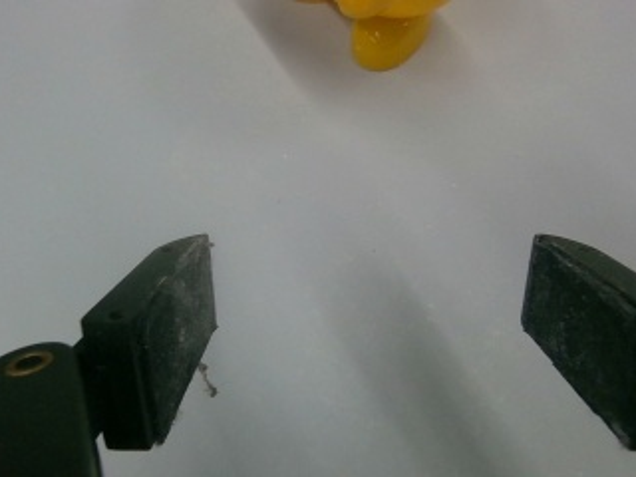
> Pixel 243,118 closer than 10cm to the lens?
No.
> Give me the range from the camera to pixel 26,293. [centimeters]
17.4cm.
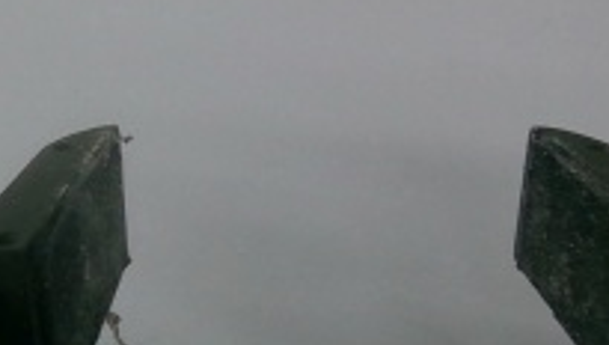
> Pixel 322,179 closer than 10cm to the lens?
No.
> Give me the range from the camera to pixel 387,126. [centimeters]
15.6cm.
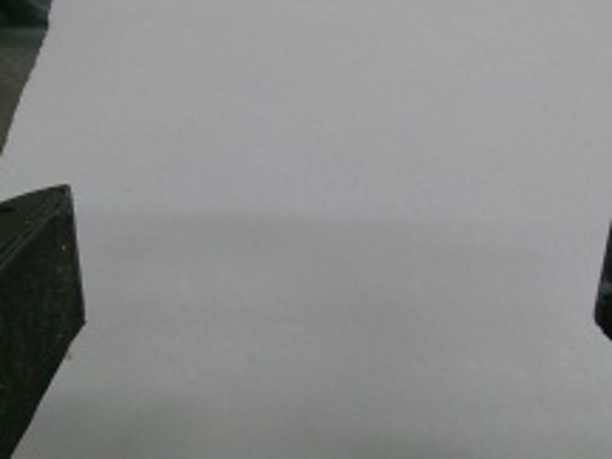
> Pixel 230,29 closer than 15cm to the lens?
No.
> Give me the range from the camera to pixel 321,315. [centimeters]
18.1cm.
